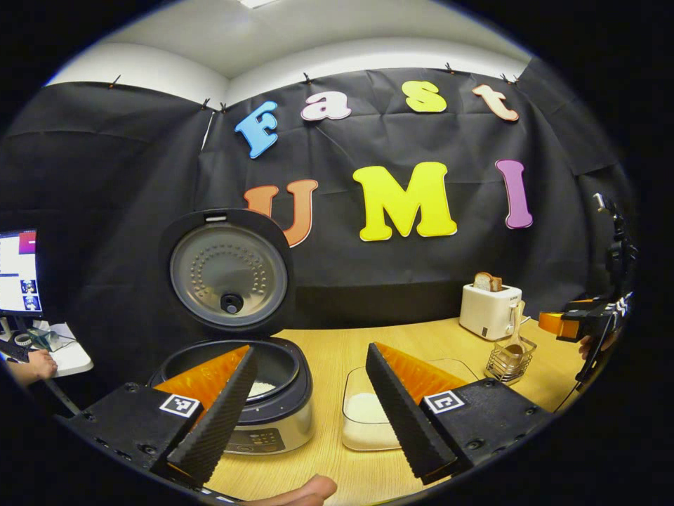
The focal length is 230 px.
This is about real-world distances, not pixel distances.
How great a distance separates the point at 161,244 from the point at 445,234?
0.732m

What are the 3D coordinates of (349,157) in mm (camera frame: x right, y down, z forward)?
(51, -384, 730)

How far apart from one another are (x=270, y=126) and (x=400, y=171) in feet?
2.026

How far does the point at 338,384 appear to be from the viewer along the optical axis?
37.9cm

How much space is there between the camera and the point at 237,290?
1.084 feet

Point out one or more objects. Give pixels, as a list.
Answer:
- cooker (248,393)

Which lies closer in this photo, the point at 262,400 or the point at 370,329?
the point at 262,400

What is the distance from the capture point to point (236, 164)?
0.848m

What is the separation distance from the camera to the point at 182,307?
296 millimetres

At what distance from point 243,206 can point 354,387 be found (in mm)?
810

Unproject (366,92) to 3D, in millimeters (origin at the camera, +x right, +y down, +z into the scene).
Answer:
(148, -762, 701)

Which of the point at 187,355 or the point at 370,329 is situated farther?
the point at 370,329

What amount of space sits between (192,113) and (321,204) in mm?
935

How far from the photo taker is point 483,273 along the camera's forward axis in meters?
0.540

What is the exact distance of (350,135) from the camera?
0.727 meters

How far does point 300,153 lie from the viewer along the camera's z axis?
79.1 cm

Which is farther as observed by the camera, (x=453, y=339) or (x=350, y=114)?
(x=350, y=114)

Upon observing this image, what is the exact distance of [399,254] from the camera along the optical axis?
2.301 ft
